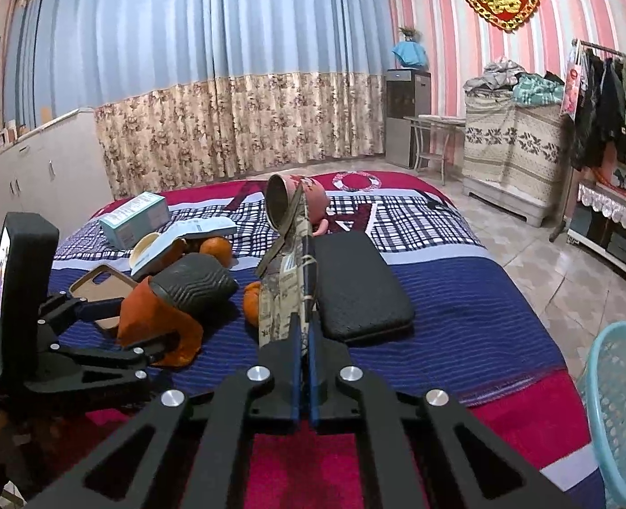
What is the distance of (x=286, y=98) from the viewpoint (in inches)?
89.38

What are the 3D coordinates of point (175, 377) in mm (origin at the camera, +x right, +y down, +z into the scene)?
(-107, 98, 184)

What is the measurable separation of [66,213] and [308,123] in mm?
2230

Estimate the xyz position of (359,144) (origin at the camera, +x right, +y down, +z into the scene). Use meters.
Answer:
(0.500, -1.173, 2.781)

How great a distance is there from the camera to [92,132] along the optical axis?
4.388 ft

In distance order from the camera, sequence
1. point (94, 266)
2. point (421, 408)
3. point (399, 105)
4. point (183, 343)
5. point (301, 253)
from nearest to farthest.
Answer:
point (421, 408), point (301, 253), point (183, 343), point (94, 266), point (399, 105)

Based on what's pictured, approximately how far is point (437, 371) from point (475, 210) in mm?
1864

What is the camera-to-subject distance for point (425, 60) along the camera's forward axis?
2.108m

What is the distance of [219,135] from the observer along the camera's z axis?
2155 millimetres

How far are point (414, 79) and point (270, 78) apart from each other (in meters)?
1.355

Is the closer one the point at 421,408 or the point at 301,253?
the point at 421,408

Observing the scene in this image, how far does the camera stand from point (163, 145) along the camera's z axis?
77.32 inches

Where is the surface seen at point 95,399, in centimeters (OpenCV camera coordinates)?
(-12.0, 8.3, 10.3)

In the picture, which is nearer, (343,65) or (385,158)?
(343,65)

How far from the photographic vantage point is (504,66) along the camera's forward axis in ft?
4.160

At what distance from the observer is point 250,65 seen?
6.411ft

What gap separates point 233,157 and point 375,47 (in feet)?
6.275

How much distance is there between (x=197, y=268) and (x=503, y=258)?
56.27 inches

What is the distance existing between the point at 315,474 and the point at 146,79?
252.7 centimetres

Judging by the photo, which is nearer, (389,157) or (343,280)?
(343,280)

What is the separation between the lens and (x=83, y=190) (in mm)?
1390

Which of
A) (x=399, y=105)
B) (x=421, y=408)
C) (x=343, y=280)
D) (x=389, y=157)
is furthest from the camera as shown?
(x=389, y=157)

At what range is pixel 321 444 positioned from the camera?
142 mm
